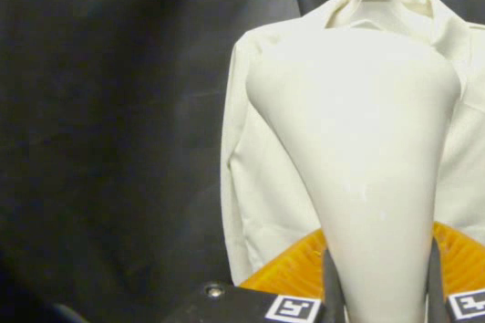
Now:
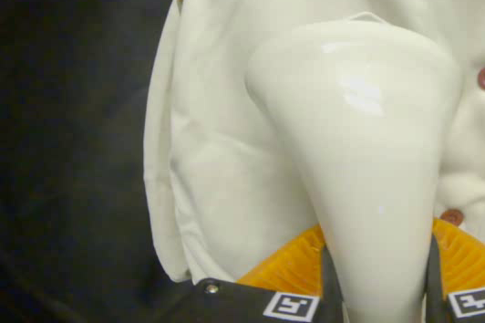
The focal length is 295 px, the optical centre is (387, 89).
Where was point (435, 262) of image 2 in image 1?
on the gripper
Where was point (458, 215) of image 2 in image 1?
hidden
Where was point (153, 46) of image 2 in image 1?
[211, 149]
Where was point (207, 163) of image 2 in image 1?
[271, 222]
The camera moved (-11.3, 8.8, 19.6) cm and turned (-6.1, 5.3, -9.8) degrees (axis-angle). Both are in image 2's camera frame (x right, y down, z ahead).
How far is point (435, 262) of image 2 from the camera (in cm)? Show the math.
Same point in image 1: it moves with the camera, so can't triangulate
Depth ≈ 9.2 cm
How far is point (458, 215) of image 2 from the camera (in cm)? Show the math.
Same point in image 1: hidden, so can't triangulate
Depth ≈ 15.7 cm
